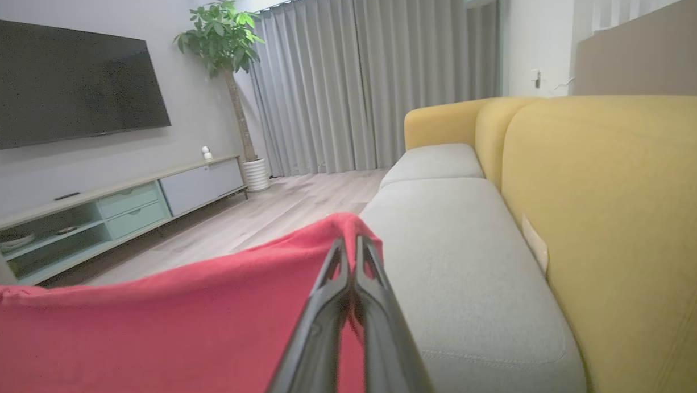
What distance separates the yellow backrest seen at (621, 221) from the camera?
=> 0.37 m
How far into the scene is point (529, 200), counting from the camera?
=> 0.82 m
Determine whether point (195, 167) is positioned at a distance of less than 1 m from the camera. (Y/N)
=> N
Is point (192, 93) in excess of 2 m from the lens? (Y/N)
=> Y
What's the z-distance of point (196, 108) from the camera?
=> 3.01 m
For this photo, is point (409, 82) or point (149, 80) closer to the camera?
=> point (149, 80)
